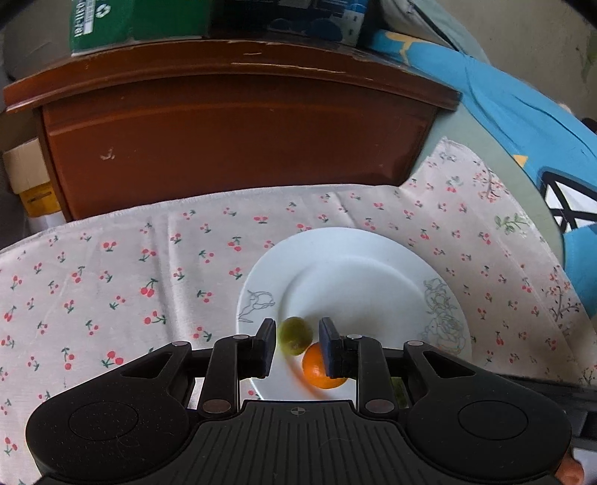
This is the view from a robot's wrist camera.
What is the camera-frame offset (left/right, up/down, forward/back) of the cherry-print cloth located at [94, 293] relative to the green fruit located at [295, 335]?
Left by 16.8 centimetres, up by 2.1 centimetres, forward by 0.9 centimetres

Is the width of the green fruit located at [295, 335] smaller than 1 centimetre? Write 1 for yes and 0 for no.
0

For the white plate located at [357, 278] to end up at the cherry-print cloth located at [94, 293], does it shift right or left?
Left

